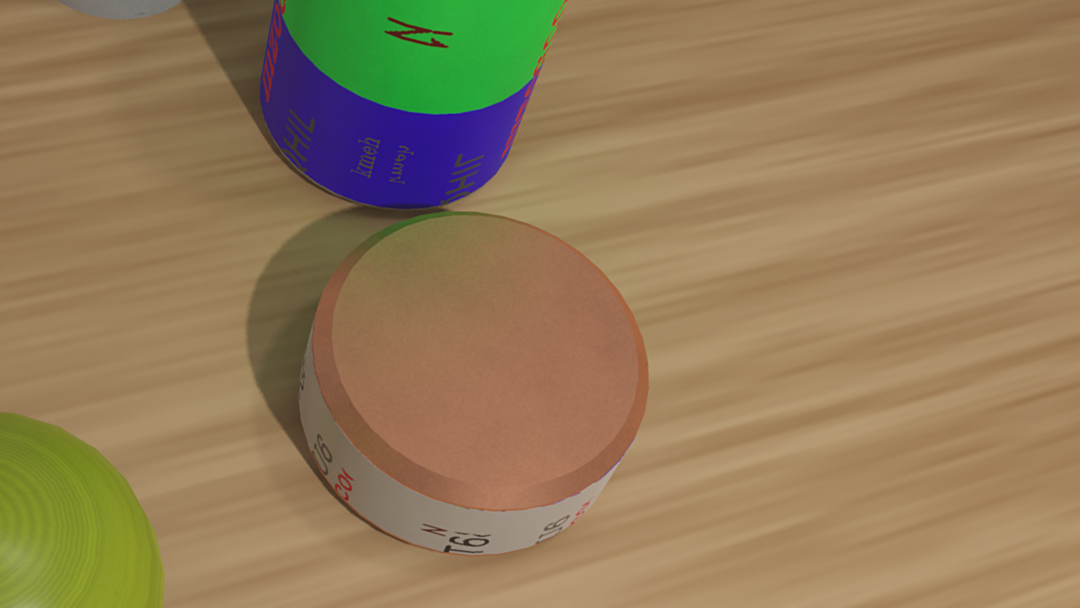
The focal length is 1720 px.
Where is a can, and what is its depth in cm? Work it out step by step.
Position in the image: (470, 383)
Endpoints: (310, 333), (635, 436)
Apparent size = sqrt((635 - 310)**2 + (436 - 333)**2) = 341 px
True size ~ 8.3 cm
Depth = focal length * true size / apparent size = 1720 * 8.3 / 341 = 41.9 cm
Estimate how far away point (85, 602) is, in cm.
33.2
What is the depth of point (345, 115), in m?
0.44
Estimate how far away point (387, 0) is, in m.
0.41
